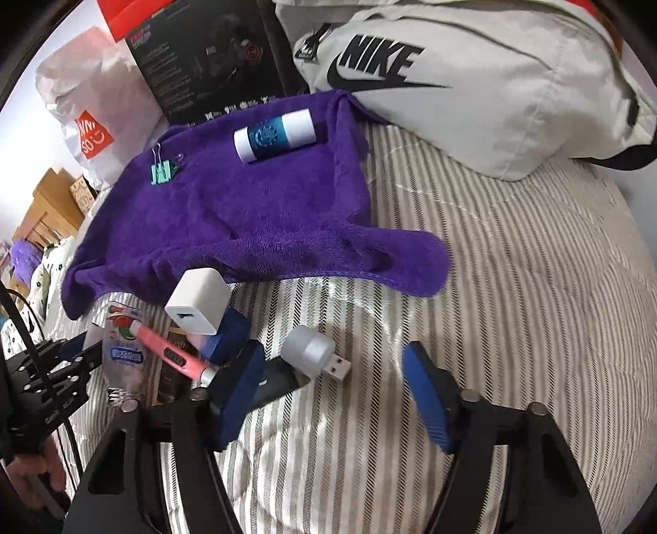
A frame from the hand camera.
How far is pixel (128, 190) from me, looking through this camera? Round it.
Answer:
26 cm
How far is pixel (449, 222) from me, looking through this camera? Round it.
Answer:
16 cm
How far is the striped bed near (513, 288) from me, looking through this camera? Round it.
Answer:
13 cm
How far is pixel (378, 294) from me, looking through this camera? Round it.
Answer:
15 cm
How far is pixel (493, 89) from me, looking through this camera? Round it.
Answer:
11 cm
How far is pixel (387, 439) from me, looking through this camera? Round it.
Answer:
11 cm
